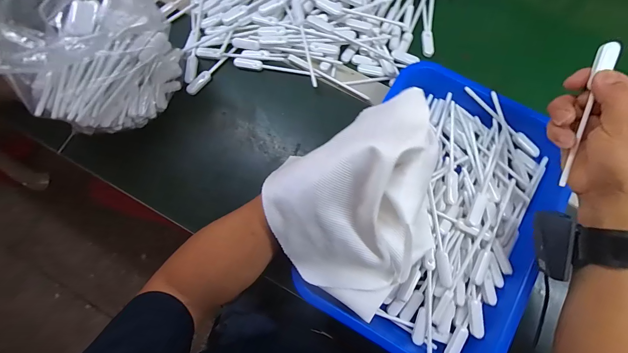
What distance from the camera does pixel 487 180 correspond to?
377mm

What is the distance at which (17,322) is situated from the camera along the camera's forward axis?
0.936 m

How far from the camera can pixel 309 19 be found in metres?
0.444

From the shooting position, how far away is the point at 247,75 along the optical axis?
0.456 meters

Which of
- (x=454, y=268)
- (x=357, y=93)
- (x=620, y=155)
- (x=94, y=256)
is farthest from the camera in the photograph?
(x=94, y=256)

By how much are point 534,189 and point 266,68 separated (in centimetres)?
43.0

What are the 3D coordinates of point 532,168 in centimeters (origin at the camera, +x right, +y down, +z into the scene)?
(30.6, -1.1, 40.1)

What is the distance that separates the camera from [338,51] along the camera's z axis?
456mm

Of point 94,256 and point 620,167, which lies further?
point 94,256

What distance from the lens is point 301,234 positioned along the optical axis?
0.315 metres

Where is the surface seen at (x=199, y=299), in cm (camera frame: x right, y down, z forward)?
(-14.2, 15.2, 35.4)

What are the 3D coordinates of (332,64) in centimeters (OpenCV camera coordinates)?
(2.9, -17.9, 45.7)

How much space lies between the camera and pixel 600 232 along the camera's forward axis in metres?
0.287

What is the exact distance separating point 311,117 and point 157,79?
0.745ft

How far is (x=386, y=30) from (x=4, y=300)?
136.4 centimetres

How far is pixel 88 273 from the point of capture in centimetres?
101.3

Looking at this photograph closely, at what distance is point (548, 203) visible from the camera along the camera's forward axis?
14.86 inches

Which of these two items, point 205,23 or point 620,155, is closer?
point 620,155

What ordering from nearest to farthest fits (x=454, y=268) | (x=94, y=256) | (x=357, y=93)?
(x=454, y=268)
(x=357, y=93)
(x=94, y=256)

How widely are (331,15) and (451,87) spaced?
21.7 cm

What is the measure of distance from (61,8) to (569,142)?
0.589 meters

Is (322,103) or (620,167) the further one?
(322,103)

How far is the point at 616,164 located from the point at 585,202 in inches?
2.35
